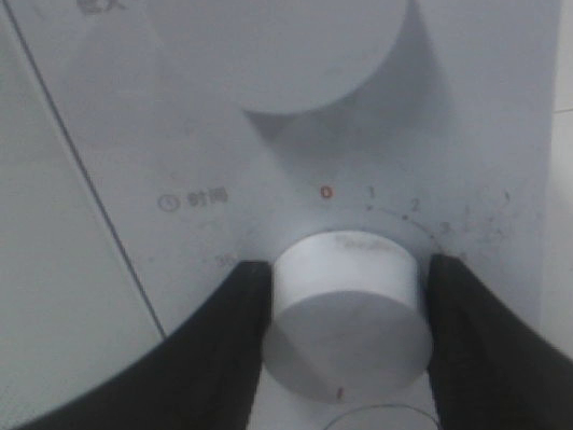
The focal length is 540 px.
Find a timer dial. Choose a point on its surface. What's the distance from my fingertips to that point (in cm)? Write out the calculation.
Where the fingertips would meet: pixel (345, 298), depth ≈ 12.0 cm
Timer dial: pixel (275, 8), depth ≈ 7.5 cm
Forward = object depth - fingertip depth = 7.5 - 12.0 = -4.5 cm
Right of the fingertips ≈ -1.0 cm
Down from the fingertips ≈ -5.2 cm
Distance = √(forward² + right² + down²) = √((-4.5)² + (-1.0)² + (-5.2)²) = 6.9 cm
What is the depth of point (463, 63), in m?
0.098
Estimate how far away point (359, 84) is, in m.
0.082
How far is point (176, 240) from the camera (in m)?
0.116
